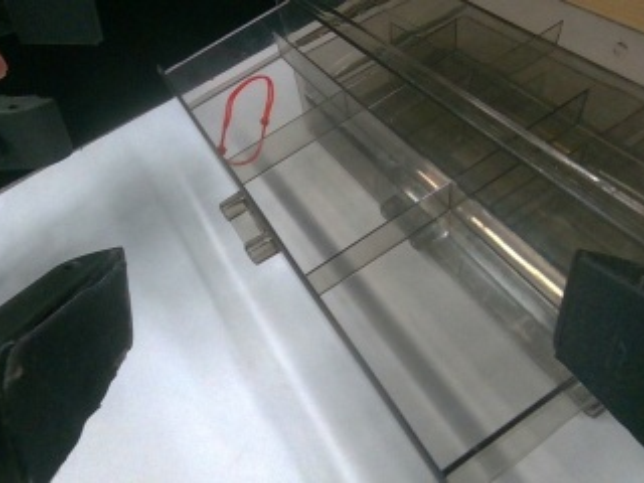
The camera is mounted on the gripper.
The point at [363, 320] vs the point at [530, 337], which is nearer the lens? Answer: point at [530, 337]
Compute the depth of the point at [9, 421] in camera coordinates. In mm, please. Just the number. Answer: 54
Which one is farther, camera-wise: the point at [236, 312] or the point at [516, 278]? Answer: point at [236, 312]
How long would a straight line from the point at [363, 320] to the point at [139, 119] be? In mm, please. Just the number. Answer: 266
